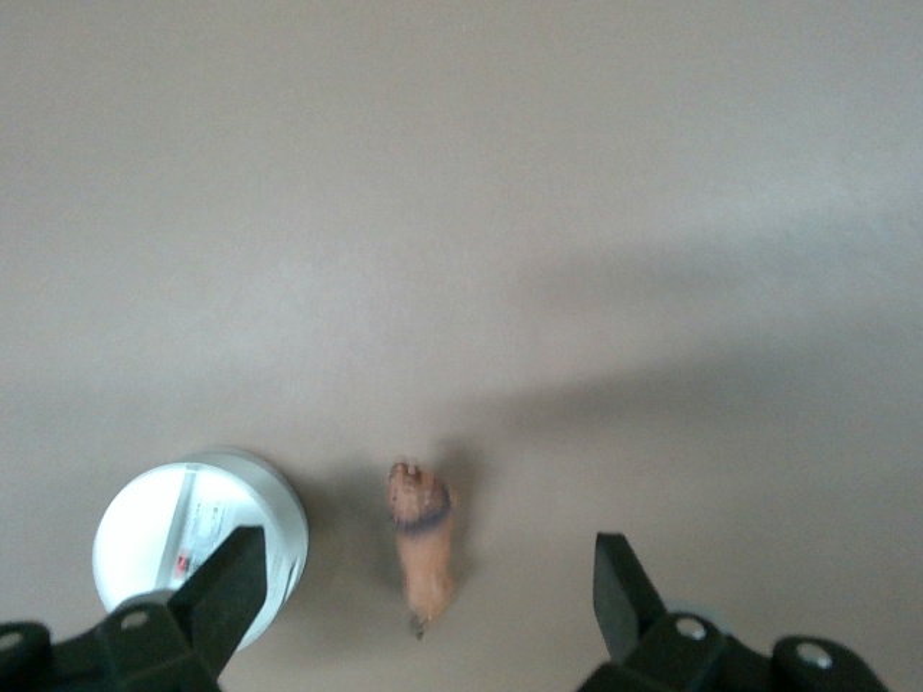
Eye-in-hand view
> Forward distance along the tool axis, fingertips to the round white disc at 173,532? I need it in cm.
14.6 cm.
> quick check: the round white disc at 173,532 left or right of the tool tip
Left.
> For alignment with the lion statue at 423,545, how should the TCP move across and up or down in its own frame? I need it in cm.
Left by 1.2 cm; down by 5.1 cm.
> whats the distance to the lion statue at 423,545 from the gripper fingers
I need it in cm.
13.6 cm.
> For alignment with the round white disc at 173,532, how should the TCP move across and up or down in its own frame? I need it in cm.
Left by 15.6 cm; down by 5.3 cm.
